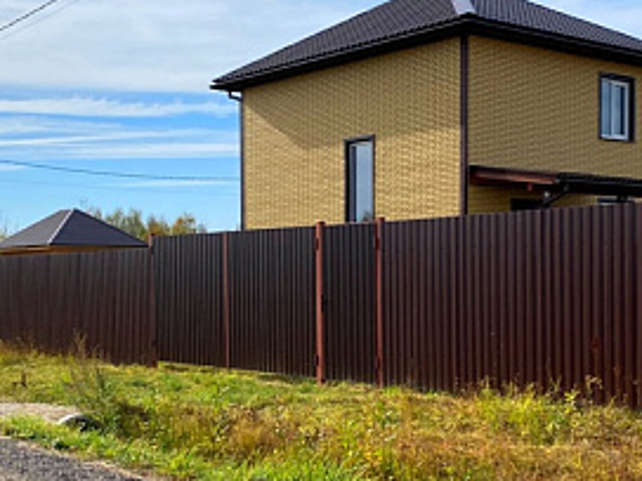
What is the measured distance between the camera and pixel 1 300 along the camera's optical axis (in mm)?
19907

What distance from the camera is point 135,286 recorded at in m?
16.5

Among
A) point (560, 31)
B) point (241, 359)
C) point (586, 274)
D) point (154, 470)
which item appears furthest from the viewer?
point (560, 31)

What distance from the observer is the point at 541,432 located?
28.6 feet

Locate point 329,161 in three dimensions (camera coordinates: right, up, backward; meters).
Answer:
(0.14, 1.52, -19.95)

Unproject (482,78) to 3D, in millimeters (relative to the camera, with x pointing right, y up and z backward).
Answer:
(2719, 2721, -17817)

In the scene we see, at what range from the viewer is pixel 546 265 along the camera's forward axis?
11.0 m

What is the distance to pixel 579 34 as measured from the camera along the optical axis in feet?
63.8

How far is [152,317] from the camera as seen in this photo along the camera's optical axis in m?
16.1

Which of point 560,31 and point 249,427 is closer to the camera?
point 249,427

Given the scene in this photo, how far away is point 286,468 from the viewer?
7.27 m

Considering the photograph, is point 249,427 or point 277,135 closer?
point 249,427

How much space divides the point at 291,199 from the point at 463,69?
188 inches

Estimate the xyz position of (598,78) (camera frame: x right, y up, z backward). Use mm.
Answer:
(5217, 3026, -20052)

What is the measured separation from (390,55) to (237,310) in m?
6.57

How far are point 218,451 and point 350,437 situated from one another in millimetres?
1139

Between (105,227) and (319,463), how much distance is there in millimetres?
39017

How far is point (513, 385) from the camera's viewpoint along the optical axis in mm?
11041

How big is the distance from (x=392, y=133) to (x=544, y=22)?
3445mm

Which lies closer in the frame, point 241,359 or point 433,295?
point 433,295

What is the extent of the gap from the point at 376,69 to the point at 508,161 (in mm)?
2995

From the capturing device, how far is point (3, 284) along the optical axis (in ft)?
65.3

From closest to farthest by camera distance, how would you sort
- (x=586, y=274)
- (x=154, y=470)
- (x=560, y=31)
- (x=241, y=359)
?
(x=154, y=470)
(x=586, y=274)
(x=241, y=359)
(x=560, y=31)
